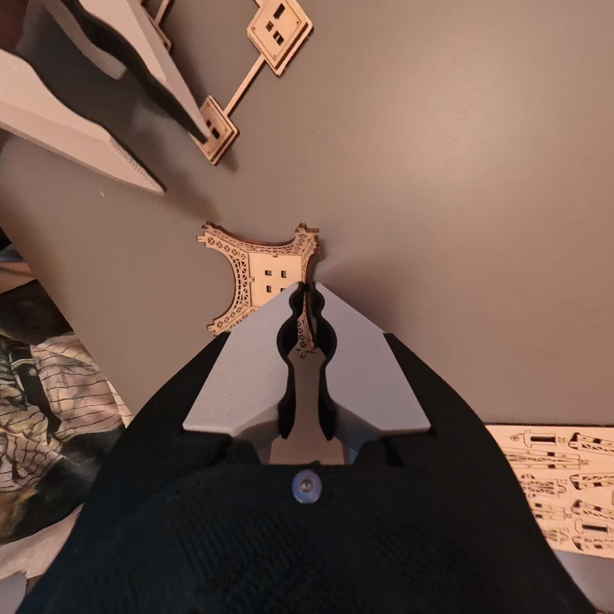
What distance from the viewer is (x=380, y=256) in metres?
0.144

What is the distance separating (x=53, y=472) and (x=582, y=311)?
1.470 feet

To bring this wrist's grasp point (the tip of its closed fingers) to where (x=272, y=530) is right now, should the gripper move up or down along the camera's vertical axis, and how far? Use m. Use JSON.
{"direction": "down", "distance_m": 0.053}

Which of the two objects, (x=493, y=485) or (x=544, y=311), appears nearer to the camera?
(x=493, y=485)

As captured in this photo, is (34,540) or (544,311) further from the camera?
(34,540)

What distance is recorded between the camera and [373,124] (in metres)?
0.127

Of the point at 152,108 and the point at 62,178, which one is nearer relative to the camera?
the point at 152,108

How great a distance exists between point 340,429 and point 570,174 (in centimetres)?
14.2

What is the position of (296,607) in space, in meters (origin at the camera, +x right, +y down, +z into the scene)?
(-0.002, 0.043, 0.037)

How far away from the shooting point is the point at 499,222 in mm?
122

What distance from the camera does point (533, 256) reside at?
4.79 inches

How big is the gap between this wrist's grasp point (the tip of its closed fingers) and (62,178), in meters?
0.219

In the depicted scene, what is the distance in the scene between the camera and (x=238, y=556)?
0.135ft

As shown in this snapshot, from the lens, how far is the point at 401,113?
12.2 cm

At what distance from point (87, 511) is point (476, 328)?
16.3 cm

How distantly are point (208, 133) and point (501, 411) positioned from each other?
0.703 ft

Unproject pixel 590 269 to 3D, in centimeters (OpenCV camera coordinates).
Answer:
(12.8, -1.7, 11.6)

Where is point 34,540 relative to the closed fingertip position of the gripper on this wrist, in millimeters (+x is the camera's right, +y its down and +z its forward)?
(-279, 254, 111)

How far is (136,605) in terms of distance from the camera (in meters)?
0.037

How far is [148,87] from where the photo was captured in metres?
0.107

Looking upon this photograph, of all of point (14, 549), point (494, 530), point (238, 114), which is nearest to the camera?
point (494, 530)

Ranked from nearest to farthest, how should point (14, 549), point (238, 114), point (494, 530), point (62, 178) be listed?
point (494, 530) → point (238, 114) → point (62, 178) → point (14, 549)

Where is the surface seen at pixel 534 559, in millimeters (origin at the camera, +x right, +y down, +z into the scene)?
(39, 43, 44)

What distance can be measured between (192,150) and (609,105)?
20.0 centimetres

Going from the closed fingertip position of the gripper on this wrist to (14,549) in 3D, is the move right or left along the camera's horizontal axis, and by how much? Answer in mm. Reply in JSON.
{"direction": "left", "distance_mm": 283}

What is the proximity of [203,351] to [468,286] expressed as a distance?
5.16 inches

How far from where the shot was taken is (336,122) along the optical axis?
131mm
